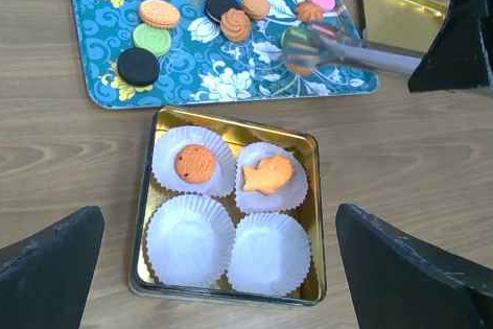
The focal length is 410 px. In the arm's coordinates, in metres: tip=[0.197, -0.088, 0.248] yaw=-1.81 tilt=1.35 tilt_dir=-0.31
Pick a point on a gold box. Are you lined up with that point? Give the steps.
Gold box: pixel (238, 133)
Going straight down, the gripper lands at: (143, 304)
Offset right in the image ≈ 0.083 m
Offset up in the image ≈ 0.171 m
Image right, in the arm's axes = (cos(yaw), sin(yaw)) = (cos(-1.81), sin(-1.81)) = (-0.237, -0.972)
Image up, in the arm's axes = (-sin(yaw), cos(yaw)) = (0.972, -0.237)
Move = offset right × image right + offset up × image up = 0.083 × (-0.237, -0.972) + 0.171 × (0.972, -0.237) = (0.147, -0.121) m
New position = tip + move = (0.197, -0.088) + (0.147, -0.121) = (0.344, -0.209) m
Length of the move = √(0.147² + (-0.121)²) = 0.190 m
Lined up (within 0.02 m)? 0.190 ≥ 0.02, so no
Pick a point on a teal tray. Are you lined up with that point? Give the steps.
Teal tray: pixel (206, 69)
Going straight down, the gripper lands at: (143, 304)
Offset right in the image ≈ 0.052 m
Offset up in the image ≈ 0.265 m
Image right, in the arm's axes = (cos(yaw), sin(yaw)) = (cos(-1.81), sin(-1.81)) = (-0.237, -0.972)
Image up, in the arm's axes = (-sin(yaw), cos(yaw)) = (0.972, -0.237)
Move = offset right × image right + offset up × image up = 0.052 × (-0.237, -0.972) + 0.265 × (0.972, -0.237) = (0.245, -0.113) m
New position = tip + move = (0.197, -0.088) + (0.245, -0.113) = (0.442, -0.201) m
Length of the move = √(0.245² + (-0.113)²) = 0.270 m
Lined up (within 0.02 m)? 0.270 ≥ 0.02, so no
